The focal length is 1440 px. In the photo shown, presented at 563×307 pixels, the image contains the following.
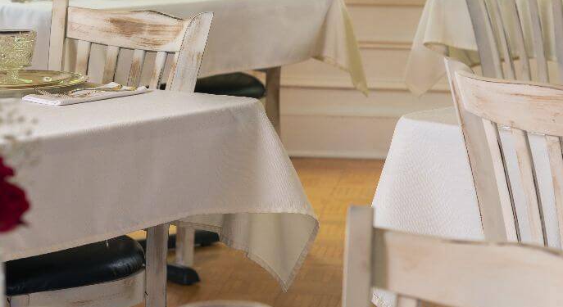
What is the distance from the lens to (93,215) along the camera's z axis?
2415 mm

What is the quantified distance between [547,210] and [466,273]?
0.94 meters

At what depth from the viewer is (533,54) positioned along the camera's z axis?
4.20m

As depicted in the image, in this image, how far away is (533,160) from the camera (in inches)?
88.5

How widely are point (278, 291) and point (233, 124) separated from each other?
144 centimetres

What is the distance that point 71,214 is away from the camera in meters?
2.37

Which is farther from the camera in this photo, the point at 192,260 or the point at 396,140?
the point at 192,260

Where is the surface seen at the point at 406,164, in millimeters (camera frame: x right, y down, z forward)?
(214, 20, 2475)

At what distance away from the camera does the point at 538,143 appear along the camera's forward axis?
2311 mm

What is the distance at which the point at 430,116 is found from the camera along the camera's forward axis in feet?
8.20

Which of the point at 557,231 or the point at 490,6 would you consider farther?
the point at 490,6

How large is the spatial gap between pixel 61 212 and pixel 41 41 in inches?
61.2

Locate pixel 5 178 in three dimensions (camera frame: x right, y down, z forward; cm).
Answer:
(-21, 2, 108)

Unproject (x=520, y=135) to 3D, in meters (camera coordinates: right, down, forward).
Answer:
(0.34, -0.03, 2.04)

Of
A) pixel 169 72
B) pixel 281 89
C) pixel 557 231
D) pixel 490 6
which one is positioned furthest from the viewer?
pixel 281 89

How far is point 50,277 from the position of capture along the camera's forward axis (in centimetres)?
255

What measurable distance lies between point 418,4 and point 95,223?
3.53 metres

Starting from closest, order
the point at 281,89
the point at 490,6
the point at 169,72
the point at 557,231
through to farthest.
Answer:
the point at 557,231
the point at 169,72
the point at 490,6
the point at 281,89

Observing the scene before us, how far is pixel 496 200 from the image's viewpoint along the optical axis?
86.3 inches

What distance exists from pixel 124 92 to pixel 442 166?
2.17 feet

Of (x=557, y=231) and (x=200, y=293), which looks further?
(x=200, y=293)

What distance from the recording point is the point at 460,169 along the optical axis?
240cm

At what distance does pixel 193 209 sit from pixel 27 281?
0.32m
